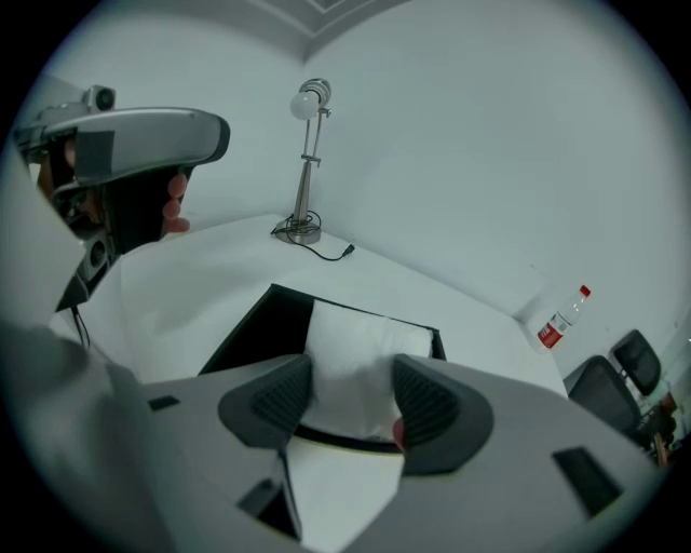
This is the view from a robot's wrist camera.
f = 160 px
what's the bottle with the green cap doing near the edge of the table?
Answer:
the bottle's cap is red, not green
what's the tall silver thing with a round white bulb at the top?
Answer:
it's a desk lamp with a metal stand.
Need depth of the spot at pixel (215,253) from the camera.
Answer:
About 14.0 in
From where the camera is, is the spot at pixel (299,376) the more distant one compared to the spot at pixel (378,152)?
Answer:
No
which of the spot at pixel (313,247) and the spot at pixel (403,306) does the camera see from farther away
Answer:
The spot at pixel (313,247)
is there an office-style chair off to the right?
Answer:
yes, a dark one
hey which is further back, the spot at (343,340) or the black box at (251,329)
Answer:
The black box
